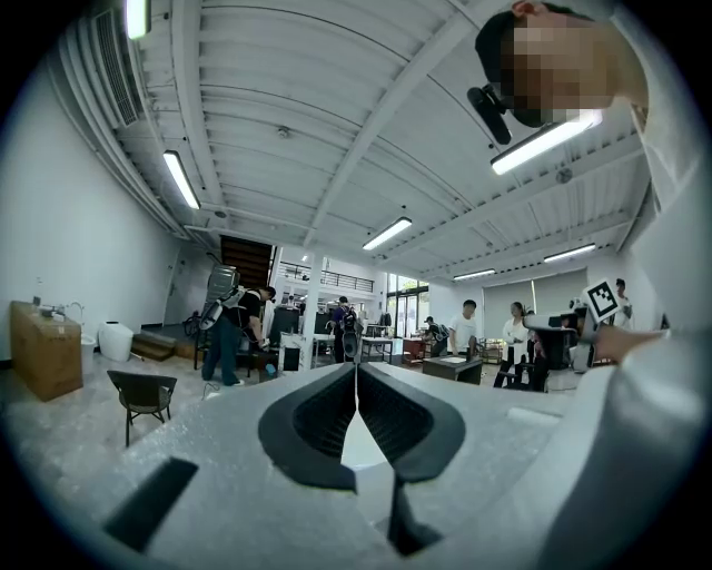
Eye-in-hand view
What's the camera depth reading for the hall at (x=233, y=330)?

2.02 m

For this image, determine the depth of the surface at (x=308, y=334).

3.29 m

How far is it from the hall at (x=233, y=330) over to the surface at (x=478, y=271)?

5.23 m

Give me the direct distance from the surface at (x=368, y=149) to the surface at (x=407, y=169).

0.50 m

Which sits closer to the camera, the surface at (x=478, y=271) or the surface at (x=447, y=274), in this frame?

The surface at (x=478, y=271)

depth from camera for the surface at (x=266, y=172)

1.78 m

